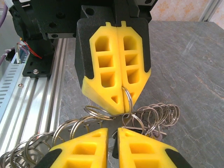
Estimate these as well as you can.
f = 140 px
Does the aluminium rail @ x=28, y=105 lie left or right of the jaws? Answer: left
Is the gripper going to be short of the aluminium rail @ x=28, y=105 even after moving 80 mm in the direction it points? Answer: Yep.
